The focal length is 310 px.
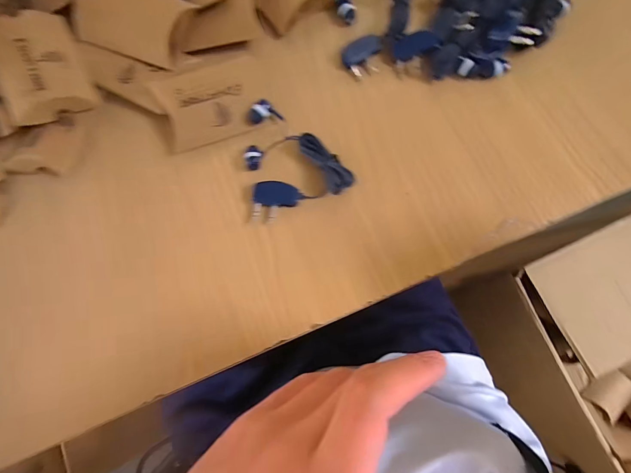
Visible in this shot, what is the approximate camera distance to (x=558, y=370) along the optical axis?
45.1 centimetres

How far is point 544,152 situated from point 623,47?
12.1 centimetres

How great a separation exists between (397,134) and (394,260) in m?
0.102

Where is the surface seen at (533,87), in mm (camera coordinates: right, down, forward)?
(178, -122, 253)

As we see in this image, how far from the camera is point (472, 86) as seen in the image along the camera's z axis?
0.828 feet

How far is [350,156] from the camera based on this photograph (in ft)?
0.806

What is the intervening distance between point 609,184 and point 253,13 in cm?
31.0

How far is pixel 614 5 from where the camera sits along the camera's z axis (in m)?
0.265

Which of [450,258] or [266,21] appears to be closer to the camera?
[450,258]

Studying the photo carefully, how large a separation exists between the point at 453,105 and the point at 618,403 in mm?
546

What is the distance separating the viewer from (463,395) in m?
0.352

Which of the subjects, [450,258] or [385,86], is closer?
[450,258]

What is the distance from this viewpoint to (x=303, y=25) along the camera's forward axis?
10.54 inches

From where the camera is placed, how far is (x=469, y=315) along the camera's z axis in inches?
21.77

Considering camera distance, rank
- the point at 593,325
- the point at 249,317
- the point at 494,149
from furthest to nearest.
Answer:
the point at 593,325, the point at 494,149, the point at 249,317

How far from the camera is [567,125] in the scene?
0.808 feet

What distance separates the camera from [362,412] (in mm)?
116

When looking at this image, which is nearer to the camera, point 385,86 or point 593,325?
point 385,86

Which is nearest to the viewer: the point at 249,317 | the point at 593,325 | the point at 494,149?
the point at 249,317

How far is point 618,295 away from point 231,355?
576 millimetres

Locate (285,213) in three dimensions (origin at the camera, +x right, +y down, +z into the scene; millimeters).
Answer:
(-23, -17, 234)

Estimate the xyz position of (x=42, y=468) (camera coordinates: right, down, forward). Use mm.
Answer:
(-565, 480, 642)

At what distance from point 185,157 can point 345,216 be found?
135 mm
